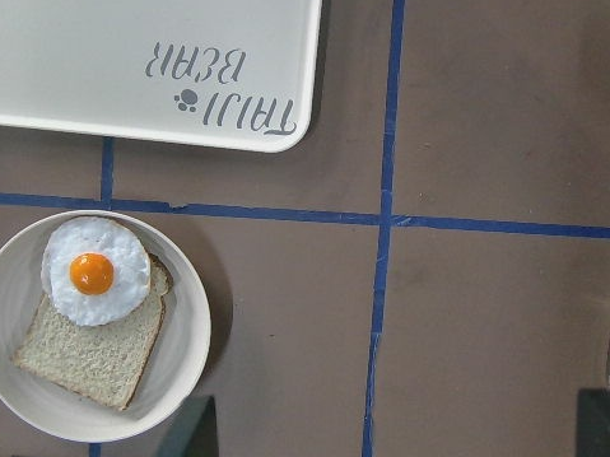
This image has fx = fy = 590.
Question: How far to the left or right of where the gripper is pointing is the orange yolk? Answer in metres.
Answer: left by 0.223

Question: Still short of the orange yolk after the jaws advance 0.2 metres straight ahead? Write 1 for yes and 0 for no.
Answer: 1

